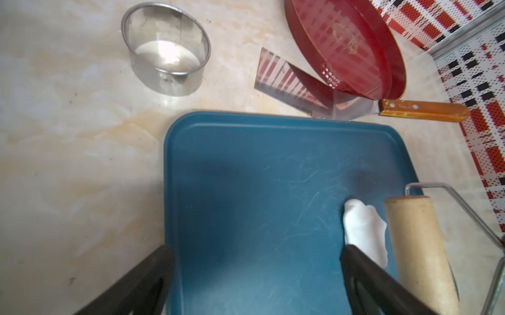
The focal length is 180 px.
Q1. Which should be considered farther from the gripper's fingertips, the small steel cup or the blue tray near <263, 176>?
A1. The small steel cup

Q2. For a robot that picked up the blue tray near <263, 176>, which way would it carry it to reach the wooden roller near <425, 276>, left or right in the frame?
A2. Right

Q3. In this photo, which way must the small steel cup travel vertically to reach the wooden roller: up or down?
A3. Down

